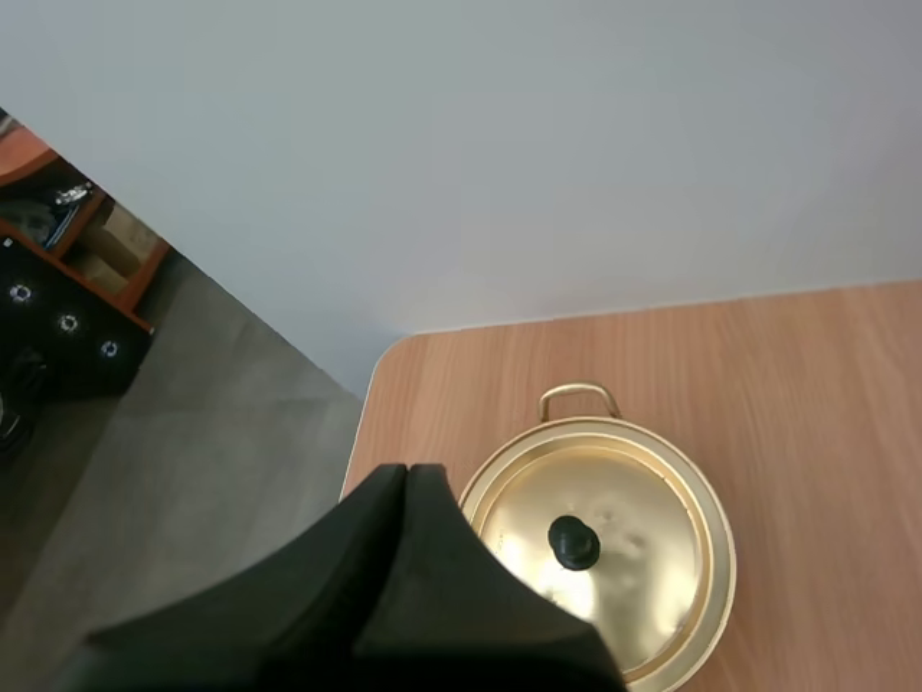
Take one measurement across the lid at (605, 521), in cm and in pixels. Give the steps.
True size ≈ 16.4 cm
Opposite edges: (518, 436), (721, 634)
Apparent size = √((721 - 518)² + (634 - 436)²) = 284 px
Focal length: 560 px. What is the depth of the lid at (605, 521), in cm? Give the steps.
Distance = focal length × true size / apparent size = 560 × 16.4 / 284 = 32.3 cm
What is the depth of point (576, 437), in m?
0.37
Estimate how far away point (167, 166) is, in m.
0.41
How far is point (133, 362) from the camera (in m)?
1.98
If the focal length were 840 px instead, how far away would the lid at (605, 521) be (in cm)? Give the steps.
Distance = focal length × true size / apparent size = 840 × 16.4 / 284 = 48.5 cm
